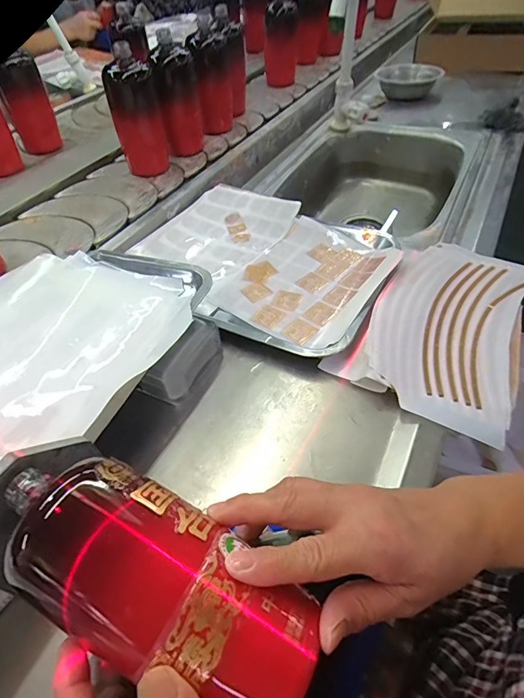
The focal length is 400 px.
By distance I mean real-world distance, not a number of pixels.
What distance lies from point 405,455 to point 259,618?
0.704 feet

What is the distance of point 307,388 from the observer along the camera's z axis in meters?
0.42

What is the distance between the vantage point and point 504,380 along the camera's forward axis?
15.70 inches

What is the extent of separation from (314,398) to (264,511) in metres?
0.19

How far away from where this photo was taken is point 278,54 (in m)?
1.05

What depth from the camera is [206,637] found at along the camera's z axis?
0.609ft

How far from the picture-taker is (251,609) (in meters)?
0.20

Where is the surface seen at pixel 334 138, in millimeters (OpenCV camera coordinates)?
(163, -474, 900)

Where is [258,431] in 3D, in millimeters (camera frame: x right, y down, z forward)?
(-4, 81, 390)

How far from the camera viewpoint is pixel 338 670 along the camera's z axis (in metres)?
0.25

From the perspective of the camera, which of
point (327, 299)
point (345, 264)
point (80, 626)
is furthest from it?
point (345, 264)

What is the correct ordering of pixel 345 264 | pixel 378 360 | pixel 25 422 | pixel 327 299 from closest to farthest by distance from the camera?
pixel 25 422
pixel 378 360
pixel 327 299
pixel 345 264

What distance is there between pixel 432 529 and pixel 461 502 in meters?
0.03

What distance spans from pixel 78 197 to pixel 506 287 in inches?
26.65

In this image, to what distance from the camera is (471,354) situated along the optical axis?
1.408ft

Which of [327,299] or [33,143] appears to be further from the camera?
[33,143]

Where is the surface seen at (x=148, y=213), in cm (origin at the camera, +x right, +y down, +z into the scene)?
(-18.2, -21.8, 64.0)

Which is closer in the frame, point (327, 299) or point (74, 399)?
point (74, 399)

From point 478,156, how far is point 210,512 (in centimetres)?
88.0

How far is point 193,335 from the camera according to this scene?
42.1cm

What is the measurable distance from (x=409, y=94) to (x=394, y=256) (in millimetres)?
799

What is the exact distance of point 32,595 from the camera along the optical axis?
0.20 metres

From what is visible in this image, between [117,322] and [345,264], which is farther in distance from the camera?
[345,264]
